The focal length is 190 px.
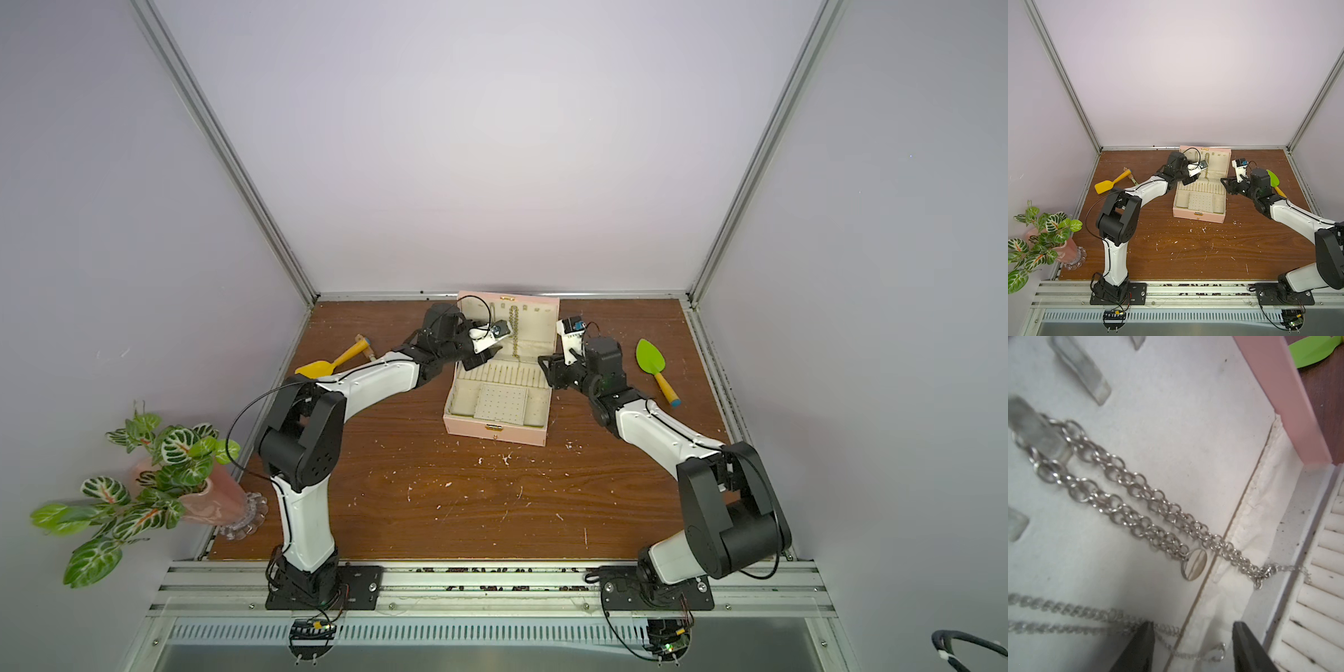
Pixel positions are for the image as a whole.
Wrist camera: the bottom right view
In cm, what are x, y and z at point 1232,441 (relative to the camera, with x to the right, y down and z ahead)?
(3.4, -3.4, 11.1)

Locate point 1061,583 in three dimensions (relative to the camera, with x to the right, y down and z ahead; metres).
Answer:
(-0.041, 0.027, 0.070)

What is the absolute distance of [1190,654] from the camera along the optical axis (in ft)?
0.358

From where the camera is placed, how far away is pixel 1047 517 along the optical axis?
66 millimetres

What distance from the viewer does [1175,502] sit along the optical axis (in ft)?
0.311

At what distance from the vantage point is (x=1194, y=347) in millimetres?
90

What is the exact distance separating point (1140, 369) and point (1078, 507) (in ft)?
0.180

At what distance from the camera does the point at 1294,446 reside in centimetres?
14.5

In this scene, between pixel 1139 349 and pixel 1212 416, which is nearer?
pixel 1139 349

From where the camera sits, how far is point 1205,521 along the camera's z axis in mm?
108

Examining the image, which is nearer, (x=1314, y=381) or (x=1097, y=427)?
(x=1097, y=427)

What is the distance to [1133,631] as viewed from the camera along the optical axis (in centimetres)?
8.8

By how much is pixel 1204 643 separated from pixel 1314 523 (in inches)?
4.33

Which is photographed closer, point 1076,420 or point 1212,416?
point 1076,420

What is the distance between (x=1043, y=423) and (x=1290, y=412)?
143mm

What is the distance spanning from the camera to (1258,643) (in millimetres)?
70

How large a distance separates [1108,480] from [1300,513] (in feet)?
0.443
